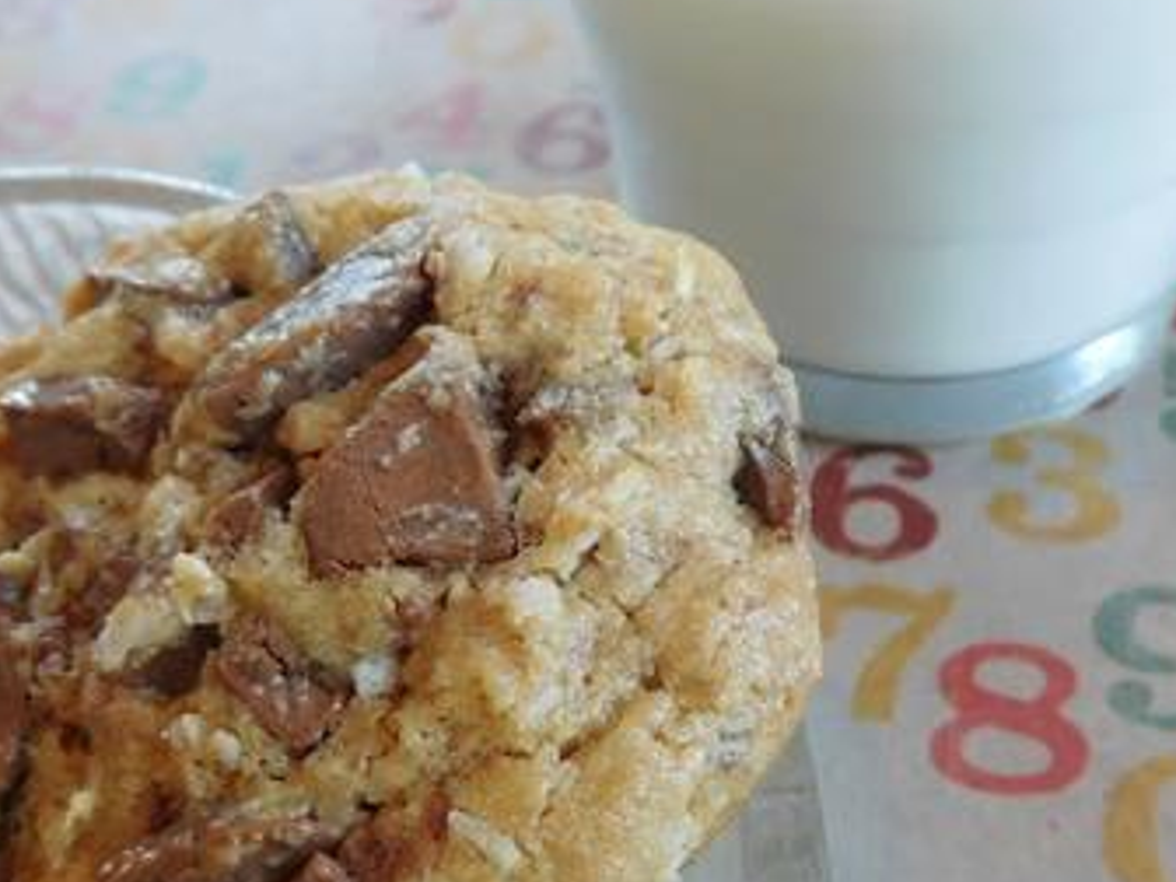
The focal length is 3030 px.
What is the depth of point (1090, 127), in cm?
30.0
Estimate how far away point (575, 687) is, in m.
0.234
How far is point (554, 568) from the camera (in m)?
0.236
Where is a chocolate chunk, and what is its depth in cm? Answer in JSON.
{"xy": [320, 334], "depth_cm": 24.7}
